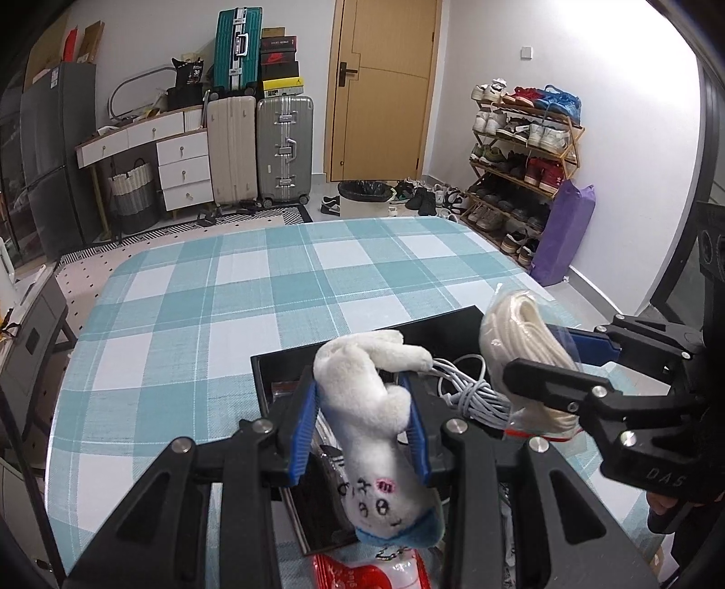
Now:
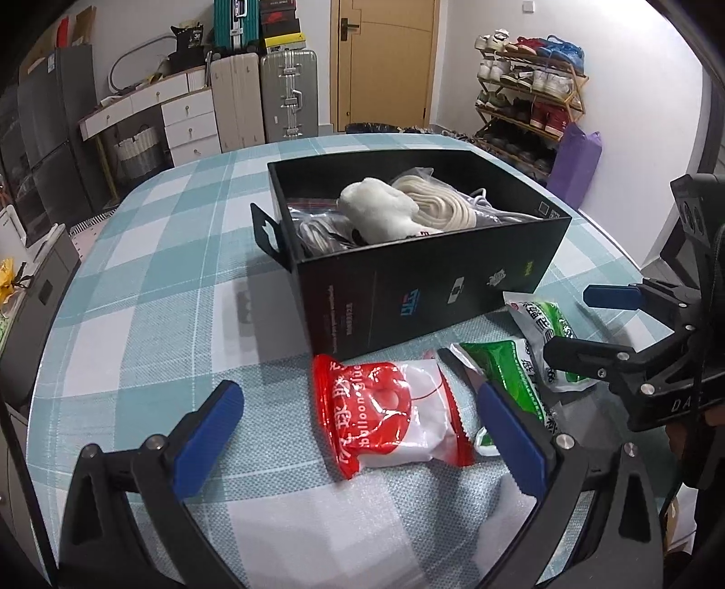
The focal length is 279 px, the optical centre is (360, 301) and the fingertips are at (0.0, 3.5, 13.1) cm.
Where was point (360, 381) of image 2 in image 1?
[353, 581]
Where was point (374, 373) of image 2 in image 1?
[363, 574]
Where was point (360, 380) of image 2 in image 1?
[353, 580]
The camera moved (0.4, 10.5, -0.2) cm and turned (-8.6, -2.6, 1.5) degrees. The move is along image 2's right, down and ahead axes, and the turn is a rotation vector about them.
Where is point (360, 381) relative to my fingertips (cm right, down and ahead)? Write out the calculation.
Same point in image 1: (353, 581)
Lens distortion: too large to triangulate
Estimated depth ≈ 11.8 cm
Right of the camera = (x − centre x) × depth / focal length = (360 − 360) × 11.8 / 279 = 0.0 cm
Down from the camera = (y − centre y) × depth / focal length = (381 − 301) × 11.8 / 279 = 3.4 cm
Offset = (right, down, depth) − fingertips = (0.0, 3.4, 11.8) − (0.0, 3.5, 13.1) = (0.0, -0.1, -1.3) cm
Between the fingers? yes
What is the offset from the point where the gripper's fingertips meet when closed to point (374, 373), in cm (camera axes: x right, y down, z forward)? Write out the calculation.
Same point in image 1: (363, 574)
Lens distortion: too large to triangulate
Estimated depth ≈ 12.1 cm
Right of the camera = (x − centre x) × depth / focal length = (374 − 360) × 12.1 / 279 = 0.6 cm
Down from the camera = (y − centre y) × depth / focal length = (373 − 301) × 12.1 / 279 = 3.1 cm
Offset = (right, down, depth) − fingertips = (0.6, 3.1, 12.1) − (0.0, 3.5, 13.1) = (0.6, -0.4, -1.0) cm
Between the fingers? yes
